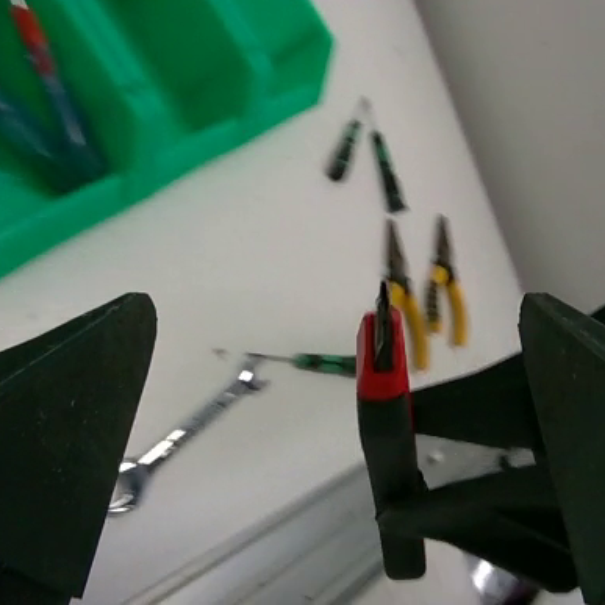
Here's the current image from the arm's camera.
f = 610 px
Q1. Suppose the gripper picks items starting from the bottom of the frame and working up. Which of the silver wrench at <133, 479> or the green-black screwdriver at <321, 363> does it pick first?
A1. The silver wrench.

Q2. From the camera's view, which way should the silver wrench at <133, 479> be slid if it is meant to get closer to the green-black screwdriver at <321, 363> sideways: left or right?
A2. Right.

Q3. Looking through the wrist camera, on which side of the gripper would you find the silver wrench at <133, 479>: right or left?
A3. Left.

